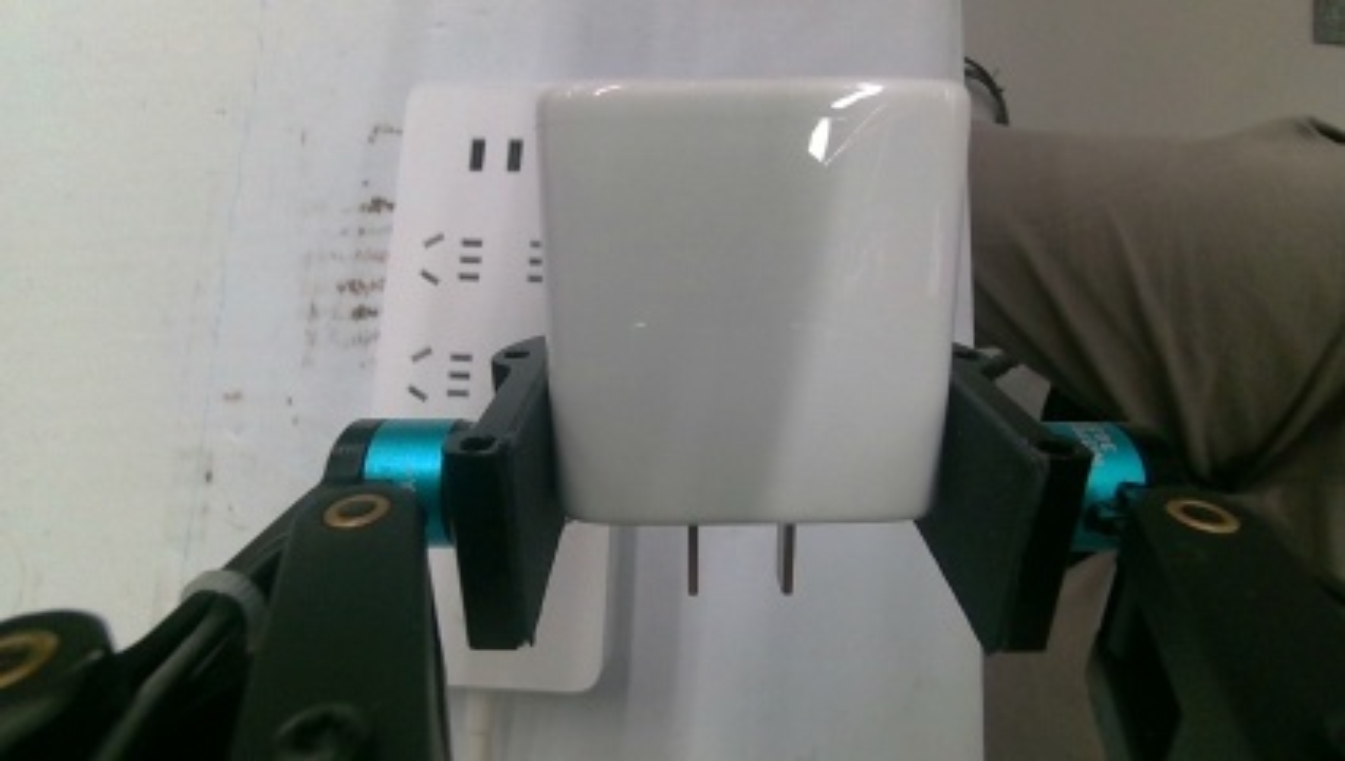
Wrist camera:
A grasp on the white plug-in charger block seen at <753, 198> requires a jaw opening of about 5.1 centimeters.
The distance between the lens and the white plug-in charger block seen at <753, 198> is 8.3 centimeters.
